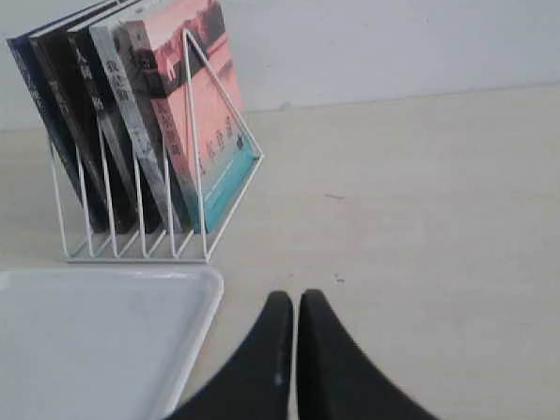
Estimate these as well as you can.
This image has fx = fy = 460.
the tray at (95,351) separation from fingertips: 30.9 cm
